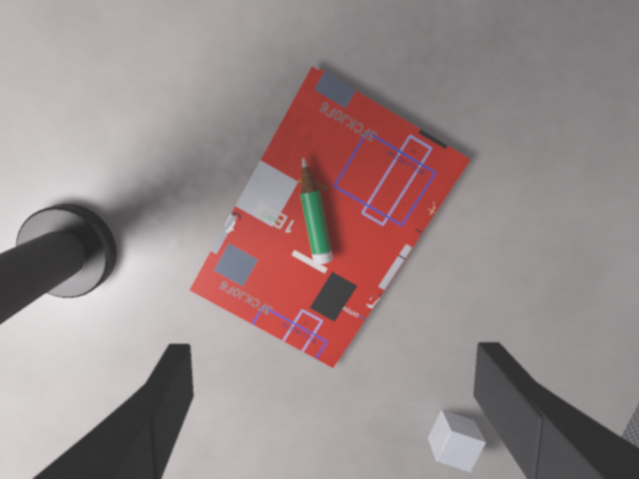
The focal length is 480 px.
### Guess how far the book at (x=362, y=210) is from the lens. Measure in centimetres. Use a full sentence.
The z-distance from the camera to the book at (x=362, y=210) is 44.4 cm.

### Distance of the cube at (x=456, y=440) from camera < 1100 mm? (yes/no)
Yes.

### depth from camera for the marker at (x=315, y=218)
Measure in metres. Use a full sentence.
The estimated depth of the marker at (x=315, y=218) from the camera is 0.427 m.

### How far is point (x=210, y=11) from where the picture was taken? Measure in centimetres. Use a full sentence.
Point (x=210, y=11) appears at a camera distance of 41.1 cm.

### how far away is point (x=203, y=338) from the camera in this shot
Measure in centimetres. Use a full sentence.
Relative to the camera, point (x=203, y=338) sits at a depth of 48.2 cm.

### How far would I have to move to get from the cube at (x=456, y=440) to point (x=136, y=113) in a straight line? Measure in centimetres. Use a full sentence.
The real-world distance between the cube at (x=456, y=440) and point (x=136, y=113) is approximately 43.0 cm.

